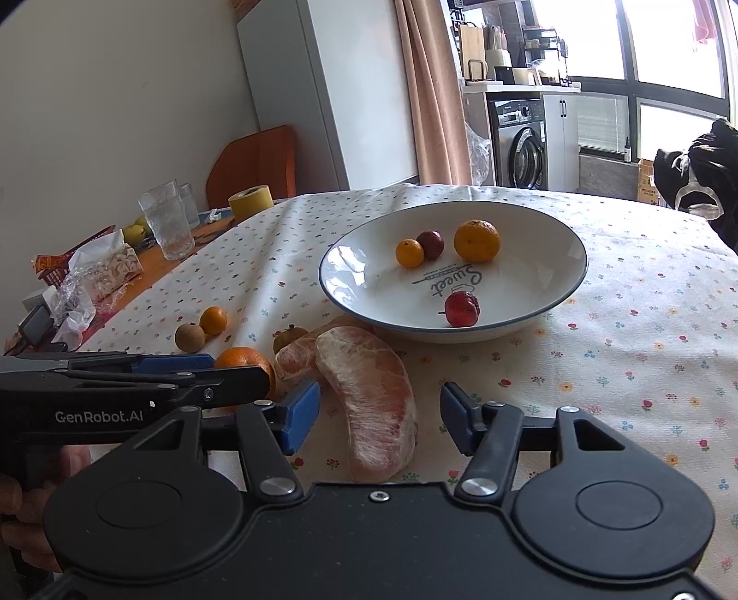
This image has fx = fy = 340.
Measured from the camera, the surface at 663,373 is 6.1 in away.
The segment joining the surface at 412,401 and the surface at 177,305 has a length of 12.1 in.
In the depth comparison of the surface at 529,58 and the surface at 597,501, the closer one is the surface at 597,501.
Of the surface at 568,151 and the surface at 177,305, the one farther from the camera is the surface at 568,151.
